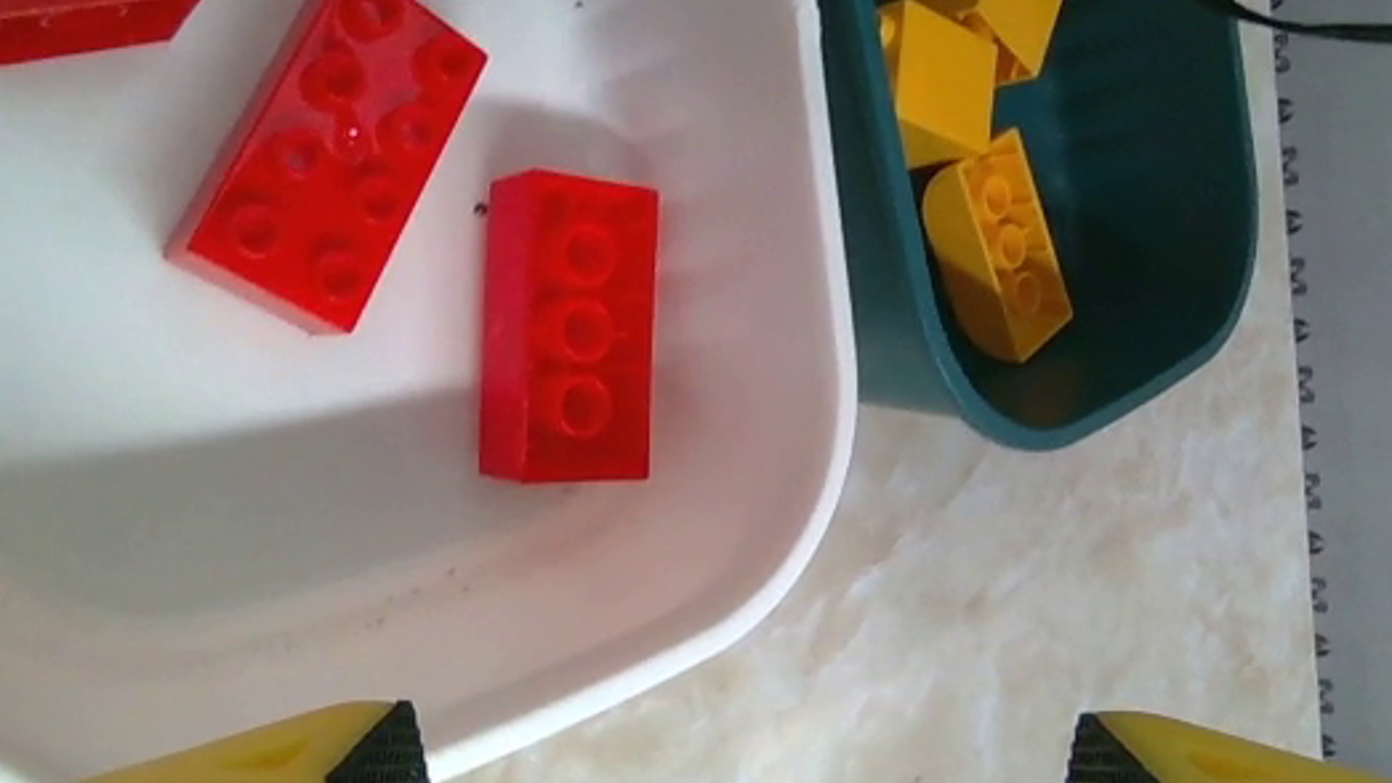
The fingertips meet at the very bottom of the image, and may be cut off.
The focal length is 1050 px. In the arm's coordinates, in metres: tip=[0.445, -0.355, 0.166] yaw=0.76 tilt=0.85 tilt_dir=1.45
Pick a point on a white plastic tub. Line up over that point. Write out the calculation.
White plastic tub: at (730, 75)
Going straight down, the gripper lands at: (261, 575)
Gap right in the picture ≈ 0.077 m
Gap up in the picture ≈ 0.102 m
Picture right, in the arm's axes = (cos(yaw), sin(yaw)) = (cos(0.76), sin(0.76)) = (0.725, 0.689)
Picture up, in the arm's axes = (-sin(yaw), cos(yaw)) = (-0.689, 0.725)
Move = gap right × picture right + gap up × picture up = 0.077 × (0.725, 0.689) + 0.102 × (-0.689, 0.725) = (-0.014, 0.127) m
New position = tip + move = (0.445, -0.355) + (-0.014, 0.127) = (0.431, -0.228) m
Distance to move = √((-0.014)² + 0.127²) = 0.128 m
Lined up before moving (within 0.02 m)? 0.128 ≥ 0.02, so no
